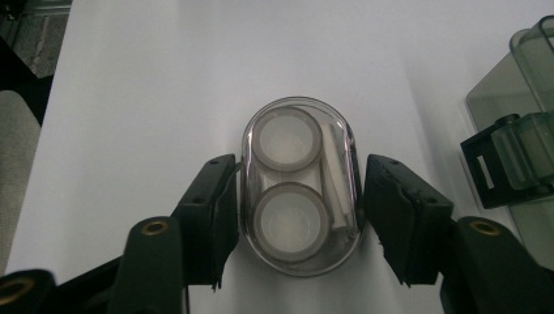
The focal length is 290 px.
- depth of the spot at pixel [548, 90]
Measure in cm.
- approx. 8.4 cm
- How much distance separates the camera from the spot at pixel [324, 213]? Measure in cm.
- approx. 8.3 cm
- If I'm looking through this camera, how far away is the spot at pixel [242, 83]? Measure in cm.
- approx. 13.2 cm
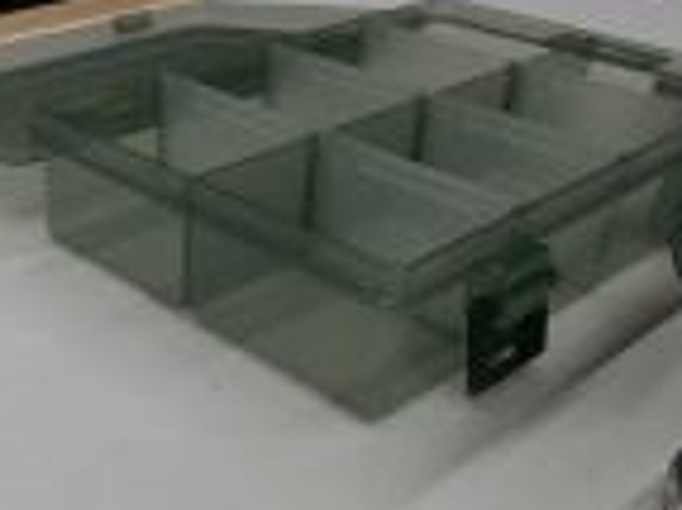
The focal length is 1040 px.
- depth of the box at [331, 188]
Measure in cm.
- approx. 28.8 cm
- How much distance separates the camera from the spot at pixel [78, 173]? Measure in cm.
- approx. 28.7 cm
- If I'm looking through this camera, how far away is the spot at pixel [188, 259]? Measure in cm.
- approx. 26.6 cm
